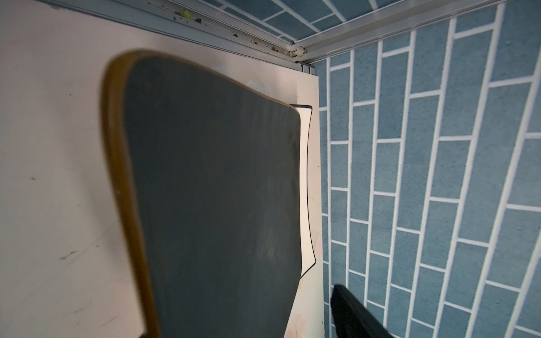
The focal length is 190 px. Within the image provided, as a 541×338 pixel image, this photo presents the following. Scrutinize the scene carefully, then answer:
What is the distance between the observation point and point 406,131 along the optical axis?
31.0 cm

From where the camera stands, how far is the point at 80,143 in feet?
0.33

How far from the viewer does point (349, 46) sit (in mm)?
322

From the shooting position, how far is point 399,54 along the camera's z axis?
290 mm

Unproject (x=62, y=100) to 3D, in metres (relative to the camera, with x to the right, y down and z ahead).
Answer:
(-0.099, -0.039, 0.094)

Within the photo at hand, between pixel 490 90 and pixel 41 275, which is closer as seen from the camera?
pixel 41 275

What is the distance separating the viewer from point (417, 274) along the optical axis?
36.0cm

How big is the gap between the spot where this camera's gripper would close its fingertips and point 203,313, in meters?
0.05

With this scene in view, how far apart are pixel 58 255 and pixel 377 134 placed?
1.332 feet

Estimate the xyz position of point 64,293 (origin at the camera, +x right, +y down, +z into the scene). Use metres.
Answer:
(-0.104, 0.053, 0.099)

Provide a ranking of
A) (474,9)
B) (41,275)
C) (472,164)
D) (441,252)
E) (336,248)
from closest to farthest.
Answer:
(41,275), (474,9), (472,164), (441,252), (336,248)

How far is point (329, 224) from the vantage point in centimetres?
44.3

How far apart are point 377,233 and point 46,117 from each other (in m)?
0.46

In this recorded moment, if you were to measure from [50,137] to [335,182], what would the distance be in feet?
1.33

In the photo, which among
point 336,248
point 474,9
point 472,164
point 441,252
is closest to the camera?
point 474,9

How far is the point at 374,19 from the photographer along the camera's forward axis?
11.22 inches

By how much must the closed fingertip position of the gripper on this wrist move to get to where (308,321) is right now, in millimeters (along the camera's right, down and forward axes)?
(96, 217, 306)

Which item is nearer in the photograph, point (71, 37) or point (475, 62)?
point (71, 37)

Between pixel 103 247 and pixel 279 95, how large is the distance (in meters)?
0.23

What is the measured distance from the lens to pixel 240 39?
26.2 cm

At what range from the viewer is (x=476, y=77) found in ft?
0.83

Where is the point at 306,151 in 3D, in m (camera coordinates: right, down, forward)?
(0.073, -0.052, 0.319)

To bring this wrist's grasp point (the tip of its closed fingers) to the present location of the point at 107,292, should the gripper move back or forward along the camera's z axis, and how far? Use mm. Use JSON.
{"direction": "forward", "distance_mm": 19}

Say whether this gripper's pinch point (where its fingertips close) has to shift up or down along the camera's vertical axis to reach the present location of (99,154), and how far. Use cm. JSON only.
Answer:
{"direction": "up", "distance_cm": 6.7}

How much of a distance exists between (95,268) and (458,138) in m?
0.43

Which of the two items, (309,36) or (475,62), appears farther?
(309,36)

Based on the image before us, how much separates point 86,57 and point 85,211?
0.08 metres
